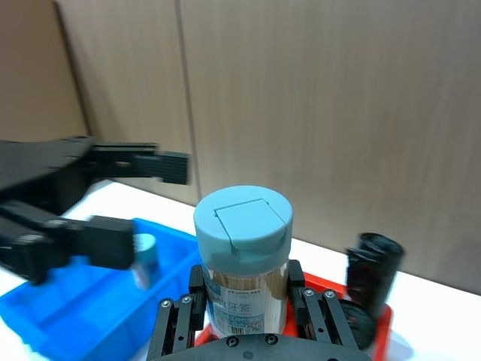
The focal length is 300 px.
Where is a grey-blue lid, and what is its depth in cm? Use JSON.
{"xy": [243, 222], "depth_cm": 12.2}
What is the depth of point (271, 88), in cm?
50.3
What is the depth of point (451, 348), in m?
0.368
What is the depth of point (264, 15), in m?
0.466
